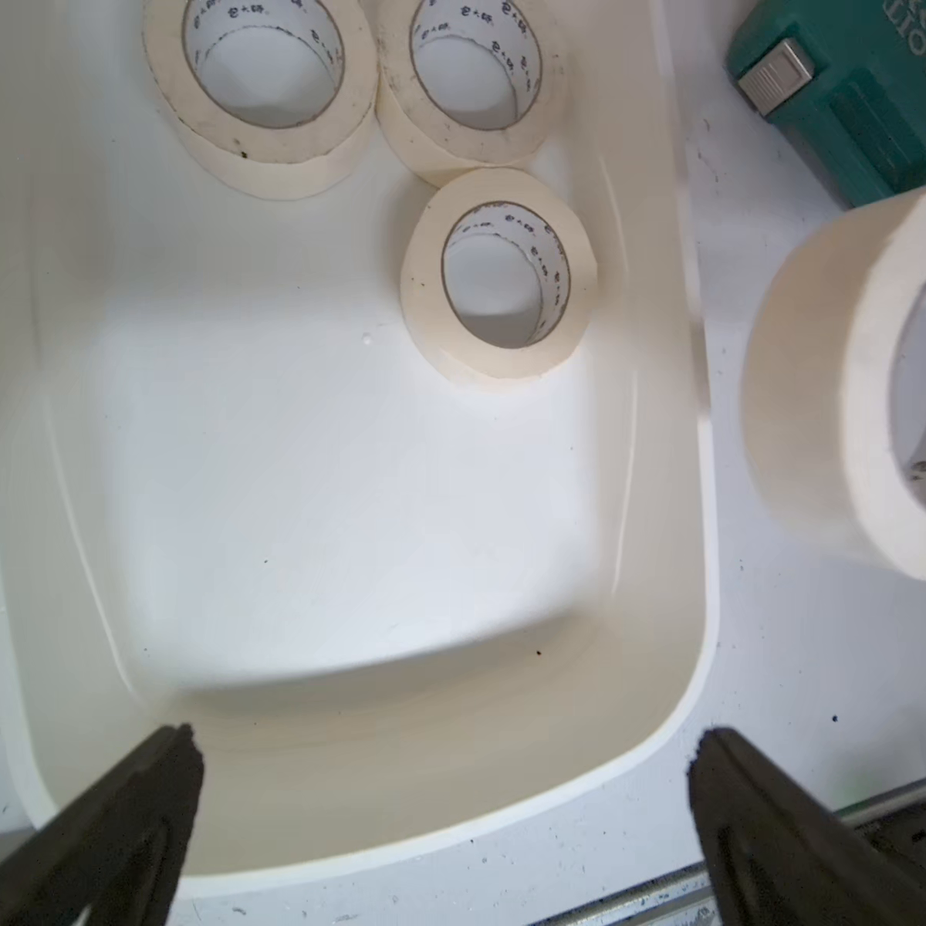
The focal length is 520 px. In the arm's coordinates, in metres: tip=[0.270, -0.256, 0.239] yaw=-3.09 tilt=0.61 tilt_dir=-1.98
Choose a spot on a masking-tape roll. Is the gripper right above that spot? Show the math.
Masking-tape roll: at (894, 461)
Spot straight below the gripper: (337, 577)
Gap right in the image ≈ 0.143 m
Gap up in the image ≈ 0.054 m
Image right, in the arm's axes = (cos(yaw), sin(yaw)) = (cos(-3.09), sin(-3.09)) = (-0.999, -0.052)
Image up, in the arm's axes = (-sin(yaw), cos(yaw)) = (0.052, -0.999)
Move = gap right * image right + gap up * image up = 0.143 * (-0.999, -0.052) + 0.054 * (0.052, -0.999) = (-0.140, -0.061) m
Goal = tip + move = (0.270, -0.256) + (-0.140, -0.061) = (0.130, -0.317) m
Length of the move = sqrt((-0.140)^2 + (-0.061)^2) = 0.153 m
Lined up (within 0.02 m)? 0.153 >= 0.02, so no
